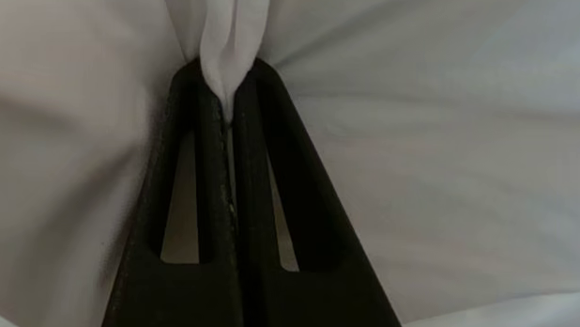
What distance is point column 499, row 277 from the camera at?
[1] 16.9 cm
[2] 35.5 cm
1

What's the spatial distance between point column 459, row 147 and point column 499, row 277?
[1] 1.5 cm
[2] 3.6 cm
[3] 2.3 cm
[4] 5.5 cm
2

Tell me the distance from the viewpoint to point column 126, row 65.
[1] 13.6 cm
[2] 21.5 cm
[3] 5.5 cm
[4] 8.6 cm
1

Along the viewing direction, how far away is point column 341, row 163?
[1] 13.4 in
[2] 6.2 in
2

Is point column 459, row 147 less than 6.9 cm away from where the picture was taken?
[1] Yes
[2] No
2

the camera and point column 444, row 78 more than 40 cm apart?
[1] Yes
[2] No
2

